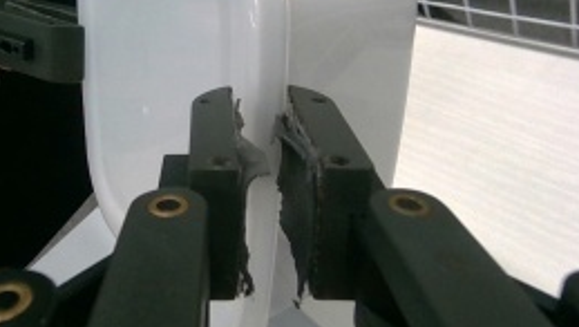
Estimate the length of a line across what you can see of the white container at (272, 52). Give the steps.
True size ≈ 13.3 cm
Endpoints: (88, 64), (410, 44)
Apparent size = √((410 - 88)² + (64 - 44)²) = 323 px
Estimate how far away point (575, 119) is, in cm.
40.3
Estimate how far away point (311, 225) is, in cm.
7.7
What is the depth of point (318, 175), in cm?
7.6
